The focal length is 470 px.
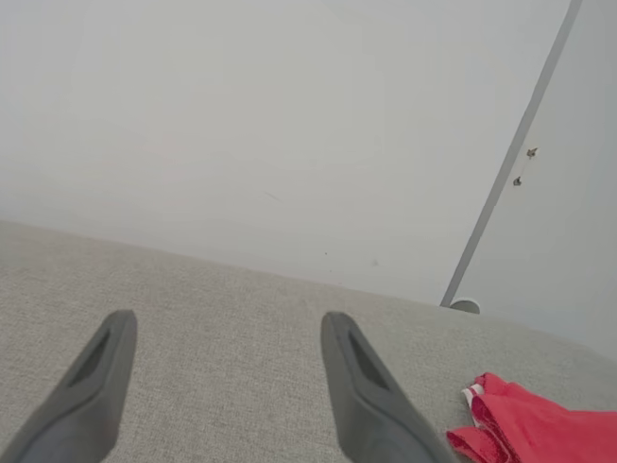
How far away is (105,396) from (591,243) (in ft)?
2.382

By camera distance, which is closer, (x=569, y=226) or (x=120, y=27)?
(x=120, y=27)

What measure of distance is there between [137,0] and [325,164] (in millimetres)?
280

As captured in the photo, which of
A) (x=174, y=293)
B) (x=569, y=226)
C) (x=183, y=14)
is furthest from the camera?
(x=569, y=226)

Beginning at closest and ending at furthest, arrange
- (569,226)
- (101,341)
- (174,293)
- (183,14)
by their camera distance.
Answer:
1. (101,341)
2. (174,293)
3. (183,14)
4. (569,226)

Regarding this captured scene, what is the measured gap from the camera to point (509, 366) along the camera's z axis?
0.396 meters

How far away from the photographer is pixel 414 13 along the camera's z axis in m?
0.506

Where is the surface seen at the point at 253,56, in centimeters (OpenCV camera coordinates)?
(-6.1, -19.4, 51.8)

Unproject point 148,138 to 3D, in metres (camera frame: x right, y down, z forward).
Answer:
(-0.195, -0.115, 0.552)

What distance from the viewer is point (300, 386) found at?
298mm

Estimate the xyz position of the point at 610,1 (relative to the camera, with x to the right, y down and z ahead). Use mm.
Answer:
(310, -238, 540)

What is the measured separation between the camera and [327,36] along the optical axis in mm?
512

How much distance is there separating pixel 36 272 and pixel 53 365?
4.43 inches

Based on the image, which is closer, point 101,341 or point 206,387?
point 101,341

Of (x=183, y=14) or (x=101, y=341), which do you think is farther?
(x=183, y=14)

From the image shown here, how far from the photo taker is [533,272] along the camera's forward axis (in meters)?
0.697

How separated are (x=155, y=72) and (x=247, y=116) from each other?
0.118 meters

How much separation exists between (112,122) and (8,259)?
0.834 feet

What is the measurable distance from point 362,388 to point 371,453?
0.035ft

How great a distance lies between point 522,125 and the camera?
0.576 m

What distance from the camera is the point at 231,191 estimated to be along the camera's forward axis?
0.581m

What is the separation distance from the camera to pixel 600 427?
0.290 metres

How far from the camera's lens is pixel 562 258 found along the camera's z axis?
690 mm
